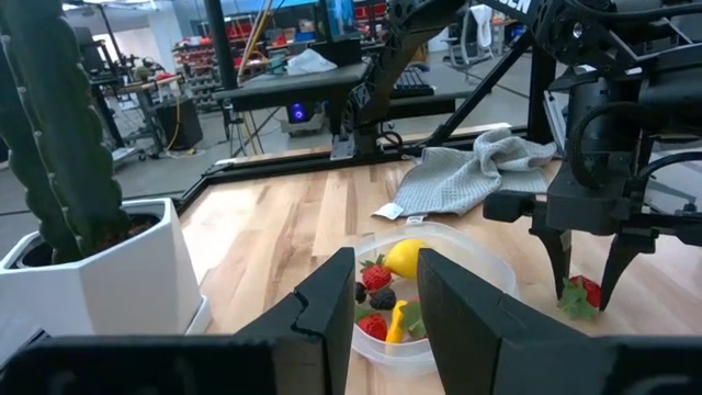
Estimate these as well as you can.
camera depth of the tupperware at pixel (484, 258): 15 in
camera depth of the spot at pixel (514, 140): 25 in
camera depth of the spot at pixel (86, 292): 11 in
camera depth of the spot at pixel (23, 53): 10 in
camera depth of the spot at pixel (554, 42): 12 in
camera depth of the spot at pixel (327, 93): 43 in
